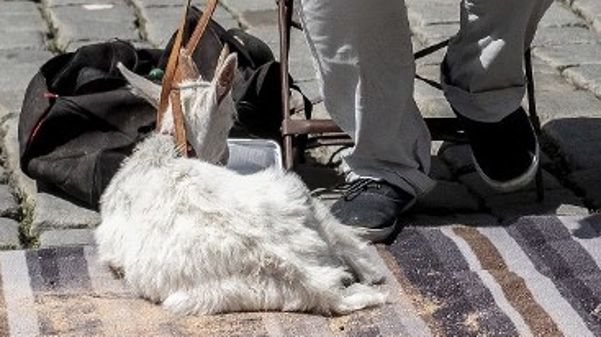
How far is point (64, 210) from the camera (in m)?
4.16
